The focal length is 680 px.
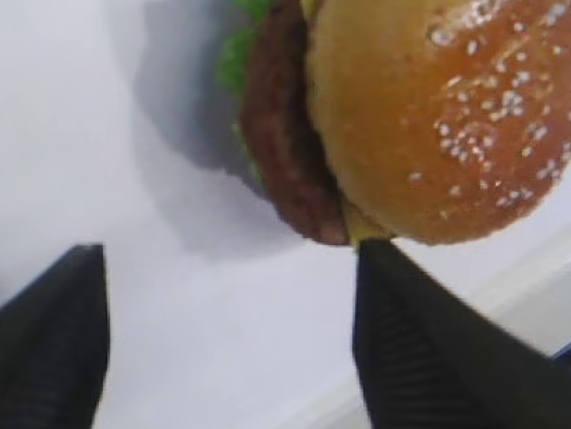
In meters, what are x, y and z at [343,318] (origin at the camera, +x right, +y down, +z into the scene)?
(0.021, 0.038, 0.262)

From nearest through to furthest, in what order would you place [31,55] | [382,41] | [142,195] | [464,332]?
[464,332] < [382,41] < [31,55] < [142,195]

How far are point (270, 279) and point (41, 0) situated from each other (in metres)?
0.119

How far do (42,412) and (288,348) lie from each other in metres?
0.173

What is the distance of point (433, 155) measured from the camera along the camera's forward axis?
0.156 metres

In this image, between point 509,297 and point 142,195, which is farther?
point 509,297

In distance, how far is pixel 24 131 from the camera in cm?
17.2

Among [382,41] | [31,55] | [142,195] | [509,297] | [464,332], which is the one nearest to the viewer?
[464,332]

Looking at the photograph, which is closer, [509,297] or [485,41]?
[485,41]

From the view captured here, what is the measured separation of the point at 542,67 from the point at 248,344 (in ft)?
0.435

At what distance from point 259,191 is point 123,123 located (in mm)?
54

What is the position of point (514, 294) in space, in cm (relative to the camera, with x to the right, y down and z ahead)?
(10.0, 3.4, 31.5)

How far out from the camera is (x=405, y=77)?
0.483 feet

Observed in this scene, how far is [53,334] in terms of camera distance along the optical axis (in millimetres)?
86

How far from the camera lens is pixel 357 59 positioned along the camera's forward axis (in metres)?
0.149

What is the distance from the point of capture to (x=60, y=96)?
0.574 ft

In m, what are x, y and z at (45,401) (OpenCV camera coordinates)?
(-0.029, 0.023, 0.083)

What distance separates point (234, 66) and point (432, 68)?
0.177ft

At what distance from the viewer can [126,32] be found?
0.180 meters

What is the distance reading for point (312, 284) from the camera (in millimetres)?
248

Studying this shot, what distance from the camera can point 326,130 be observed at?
16.1cm

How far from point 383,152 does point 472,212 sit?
3.1 cm
